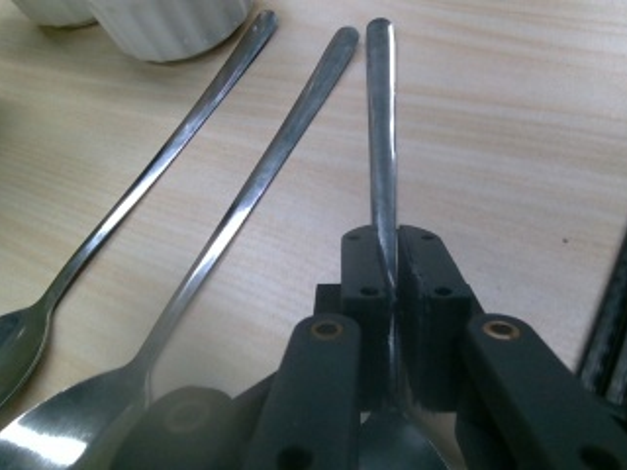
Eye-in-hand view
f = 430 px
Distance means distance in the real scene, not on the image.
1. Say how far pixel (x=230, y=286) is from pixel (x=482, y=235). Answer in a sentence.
It's about 7.3 cm.
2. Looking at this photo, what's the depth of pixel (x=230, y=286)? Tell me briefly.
Around 12.5 cm.
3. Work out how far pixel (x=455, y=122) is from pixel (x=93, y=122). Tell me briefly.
Around 13.6 cm, point to point.
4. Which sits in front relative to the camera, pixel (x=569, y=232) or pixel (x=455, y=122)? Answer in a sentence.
The closer one is pixel (x=569, y=232).
